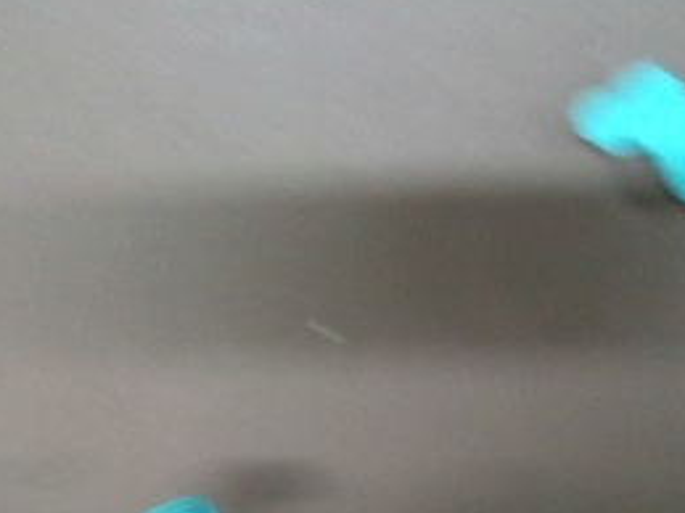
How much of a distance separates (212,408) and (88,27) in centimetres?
7.2

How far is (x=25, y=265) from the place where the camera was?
0.609ft

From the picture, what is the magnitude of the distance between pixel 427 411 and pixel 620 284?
0.040 meters

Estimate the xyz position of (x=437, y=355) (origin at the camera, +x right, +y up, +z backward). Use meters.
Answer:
(0.016, -0.017, -0.183)

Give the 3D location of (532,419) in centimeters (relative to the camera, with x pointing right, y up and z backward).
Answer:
(3.3, -2.9, -18.4)

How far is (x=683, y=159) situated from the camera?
168 millimetres

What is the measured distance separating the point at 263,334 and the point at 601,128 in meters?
0.068

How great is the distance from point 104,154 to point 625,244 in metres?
0.091

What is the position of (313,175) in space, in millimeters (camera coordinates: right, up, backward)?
(-5, 14, -179)

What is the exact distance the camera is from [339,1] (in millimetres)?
173

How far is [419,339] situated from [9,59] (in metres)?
0.088

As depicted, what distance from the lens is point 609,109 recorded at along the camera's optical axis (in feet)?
0.549

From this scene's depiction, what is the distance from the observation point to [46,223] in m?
0.184

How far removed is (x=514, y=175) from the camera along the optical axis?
0.177 metres

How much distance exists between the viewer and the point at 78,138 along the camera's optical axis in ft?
0.592

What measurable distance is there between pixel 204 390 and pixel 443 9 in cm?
7.9

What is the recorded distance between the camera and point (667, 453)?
0.184m

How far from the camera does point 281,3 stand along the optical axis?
0.569 feet
